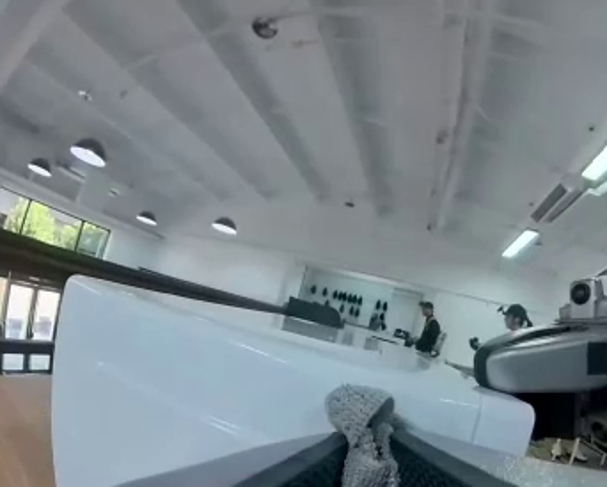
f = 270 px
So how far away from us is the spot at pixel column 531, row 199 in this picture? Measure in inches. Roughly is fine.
Around 129 inches.

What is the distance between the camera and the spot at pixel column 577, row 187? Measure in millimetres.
Roughly 1851 millimetres.

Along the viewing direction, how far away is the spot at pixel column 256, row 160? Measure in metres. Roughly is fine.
Maybe 5.81 metres.

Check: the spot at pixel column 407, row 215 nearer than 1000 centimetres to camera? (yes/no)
yes

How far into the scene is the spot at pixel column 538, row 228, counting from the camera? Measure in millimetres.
I'd say 3118 millimetres.

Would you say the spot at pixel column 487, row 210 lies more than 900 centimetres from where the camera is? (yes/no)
no

